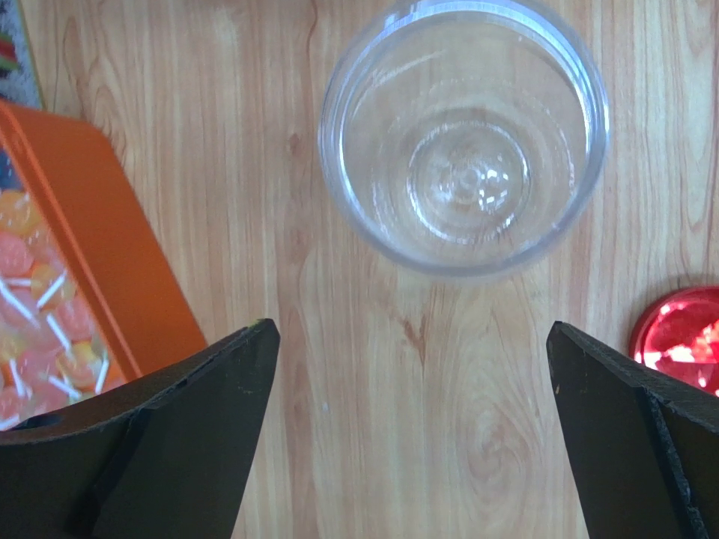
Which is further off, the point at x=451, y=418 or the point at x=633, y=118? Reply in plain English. The point at x=451, y=418 lies farther out.
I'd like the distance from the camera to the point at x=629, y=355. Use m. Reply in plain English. Around 0.211 m.
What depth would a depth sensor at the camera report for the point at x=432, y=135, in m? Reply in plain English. About 0.227 m from the camera.
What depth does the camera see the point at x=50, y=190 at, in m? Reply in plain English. Close to 0.217 m.
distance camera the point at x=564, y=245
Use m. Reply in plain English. The depth is 0.217 m.
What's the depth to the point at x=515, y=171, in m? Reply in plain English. Approximately 0.219 m.
